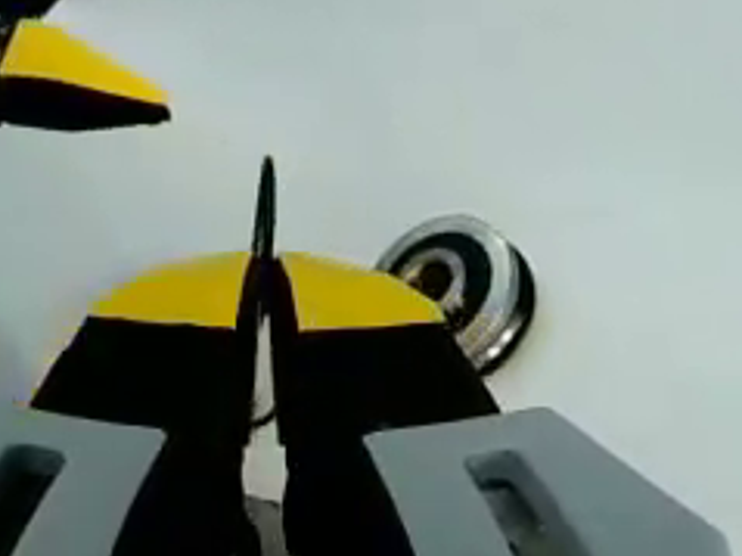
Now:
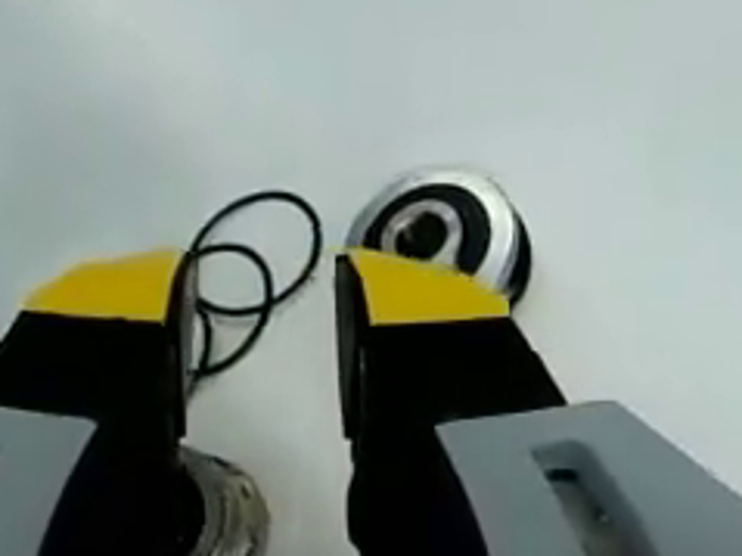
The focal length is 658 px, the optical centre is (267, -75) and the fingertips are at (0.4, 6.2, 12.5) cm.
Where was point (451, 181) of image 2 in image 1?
[453, 229]
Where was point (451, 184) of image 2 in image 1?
[453, 232]
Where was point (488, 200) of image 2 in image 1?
[487, 242]
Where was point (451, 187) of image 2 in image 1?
[454, 235]
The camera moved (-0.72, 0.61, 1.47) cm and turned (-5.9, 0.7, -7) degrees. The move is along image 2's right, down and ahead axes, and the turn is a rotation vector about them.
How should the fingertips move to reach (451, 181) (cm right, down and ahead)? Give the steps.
Same point in image 1: (453, 229)
Lens distortion: significant, but it mostly cancels in the depth
With the camera's turn undone = (453, 229) rotated by (5.9, -0.7, 7) degrees = (404, 168)
Shift in x = 404 - 451 = -47 px
Pixels from centre = 404 - 267 = 137 px
Depth = (focal length × move right - pixels from centre × move ahead) / shift = (658 × (-0.72) - 137 × 1.47) / (-47) = (-473.76 - 201.39) / (-47) = -675.15 / (-47) = 14.4 cm
Right of the camera ≈ 4.4 cm
Down from the camera ≈ 6.1 cm
Offset = (right, down, depth) - fingertips = (4.4, 6.1, 14.4) - (0.4, 6.2, 12.5) = (4.0, -0.1, 1.9) cm
Between the fingers? no
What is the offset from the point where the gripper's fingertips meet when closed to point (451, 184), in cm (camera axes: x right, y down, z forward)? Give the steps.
Same point in image 1: (453, 232)
Lens distortion: significant, but it mostly cancels in the depth
With the camera's turn undone = (453, 232) rotated by (5.9, -0.7, 7) degrees = (404, 171)
Shift in x = 404 - 451 = -47 px
Pixels from centre = 404 - 267 = 137 px
Depth = (focal length × move right - pixels from centre × move ahead) / shift = (658 × (-0.72) - 137 × 1.47) / (-47) = (-473.76 - 201.39) / (-47) = -675.15 / (-47) = 14.4 cm
Right of the camera ≈ 4.4 cm
Down from the camera ≈ 6.2 cm
Offset = (right, down, depth) - fingertips = (4.4, 6.2, 14.4) - (0.4, 6.2, 12.5) = (4.0, 0.0, 1.9) cm
Between the fingers? no
